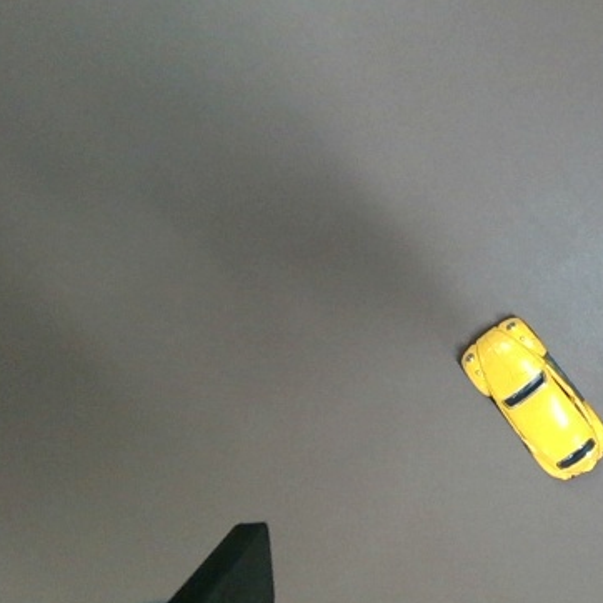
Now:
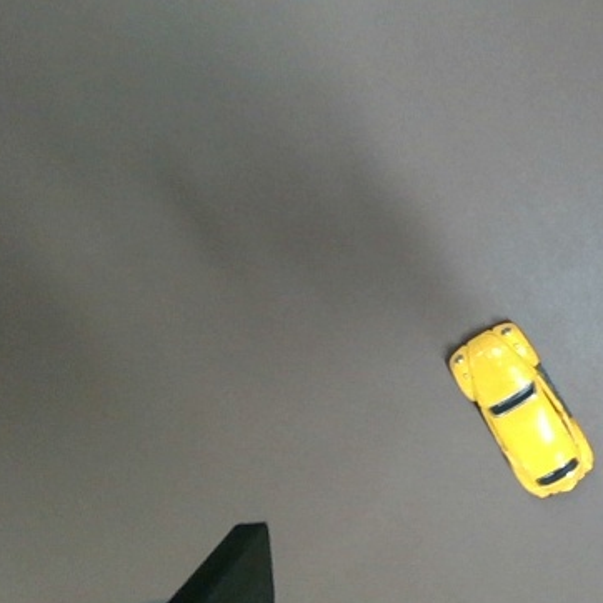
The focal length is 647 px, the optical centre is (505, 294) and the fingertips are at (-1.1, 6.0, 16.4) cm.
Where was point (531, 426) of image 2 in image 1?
[546, 413]
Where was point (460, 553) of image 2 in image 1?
[491, 540]
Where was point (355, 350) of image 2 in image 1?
[368, 358]
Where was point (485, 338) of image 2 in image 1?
[492, 335]
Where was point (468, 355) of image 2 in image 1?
[478, 353]
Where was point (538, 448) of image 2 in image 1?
[555, 434]
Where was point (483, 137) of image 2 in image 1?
[467, 142]
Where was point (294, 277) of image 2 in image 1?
[298, 292]
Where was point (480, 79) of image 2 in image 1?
[457, 87]
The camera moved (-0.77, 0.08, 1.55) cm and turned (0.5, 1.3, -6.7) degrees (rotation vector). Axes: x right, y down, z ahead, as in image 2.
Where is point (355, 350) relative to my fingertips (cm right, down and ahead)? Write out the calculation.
Same point in image 1: (368, 358)
Lens distortion: small
With the camera's turn undone = (368, 358) rotated by (-0.5, -1.3, 6.7) degrees = (346, 347)
Parallax in x = 346 - 355 = -9 px, too small to triangulate
Estimated depth ≈ 37.2 cm
Right of the camera = (x - centre x) · depth / focal length = (355 - 505) · 37.2 / 647 = -8.6 cm
Down from the camera = (y - centre y) · depth / focal length = (350 - 294) · 37.2 / 647 = 3.2 cm
From the fingertips = (right, down, depth) - fingertips = (-8.6, 3.2, 37.2) - (-1.1, 6.0, 16.4) = (-7.5, -2.8, 20.8) cm
Would the fingertips close on that exact spot? no
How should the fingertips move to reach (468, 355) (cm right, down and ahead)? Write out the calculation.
Same point in image 1: (478, 353)
Lens distortion: small
With the camera's turn undone = (478, 353) rotated by (-0.5, -1.3, 6.7) degrees = (456, 354)
Parallax in x = 456 - 468 = -12 px
Pixels from centre = 456 - 505 = -49 px
Depth = (focal length · move right - pixels from centre · move ahead) / parallax = (647 · (-0.77) - (-49) · 1.55) / (-12) = (-498.19 - (-75.95)) / (-12) = -422.24 / (-12) = 35.2 cm
Right of the camera = (x - centre x) · depth / focal length = (468 - 505) · 35.2 / 647 = -2.0 cm
Down from the camera = (y - centre y) · depth / focal length = (355 - 294) · 35.2 / 647 = 3.3 cm
From the fingertips = (right, down, depth) - fingertips = (-2.0, 3.3, 35.2) - (-1.1, 6.0, 16.4) = (-0.9, -2.7, 18.8) cm
Would the fingertips close on that exact spot? no
